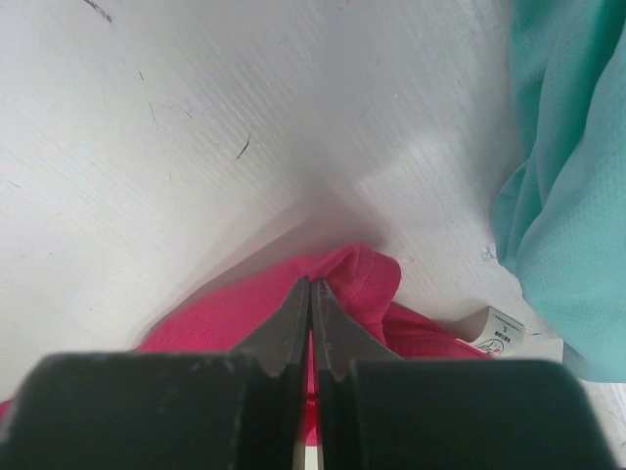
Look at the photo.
Estimate how far point (529, 312) lies from point (584, 374) in the physical scene.

3.5 cm

Distance from camera: which is greater, point (370, 235) or point (340, 126)?

Point (370, 235)

Depth estimate for point (584, 374), please.

16.5 cm

Tell me if point (175, 312) is farther away than point (529, 312).

Yes

Length of the straight line joining point (103, 113) and point (167, 53)?

4.4 cm

Can you see whether point (103, 113) or point (167, 53) is farther from the camera?

Point (103, 113)

Work out how far point (370, 235) is from point (175, 312).

15.0 cm

